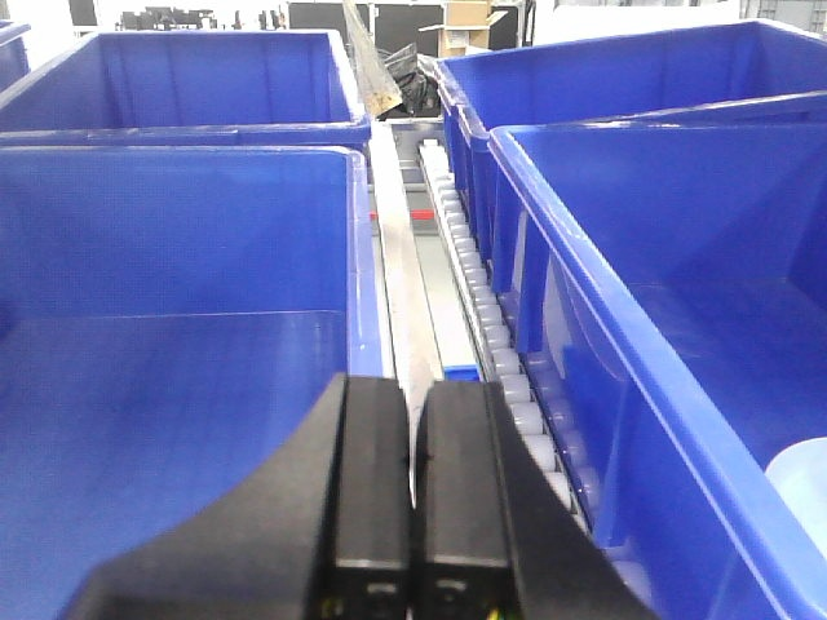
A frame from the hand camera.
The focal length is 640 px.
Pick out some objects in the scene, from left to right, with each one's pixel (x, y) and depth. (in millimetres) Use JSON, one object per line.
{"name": "blue plastic bin", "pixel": [169, 317], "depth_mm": 569}
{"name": "blue plastic bin", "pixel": [176, 88], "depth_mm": 929}
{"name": "clear plastic bag", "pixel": [380, 92], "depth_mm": 741}
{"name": "white round object", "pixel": [461, 230], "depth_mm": 764}
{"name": "white round object", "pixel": [461, 246], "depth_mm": 732}
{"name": "white round object", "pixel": [468, 260], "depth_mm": 701}
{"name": "white round object", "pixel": [476, 277], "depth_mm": 670}
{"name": "white round object", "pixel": [487, 314], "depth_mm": 612}
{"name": "white round object", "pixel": [498, 336], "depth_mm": 579}
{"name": "white round object", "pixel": [505, 361], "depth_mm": 549}
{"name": "white round object", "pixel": [516, 388], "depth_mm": 519}
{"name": "white round object", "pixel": [527, 416], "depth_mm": 490}
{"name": "white round object", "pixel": [540, 447], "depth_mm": 461}
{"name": "white round object", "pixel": [557, 481], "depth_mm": 430}
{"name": "blue plastic bin", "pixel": [669, 282], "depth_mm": 652}
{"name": "blue plastic bin", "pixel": [677, 69], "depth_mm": 877}
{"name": "white round object", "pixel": [796, 473], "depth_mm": 425}

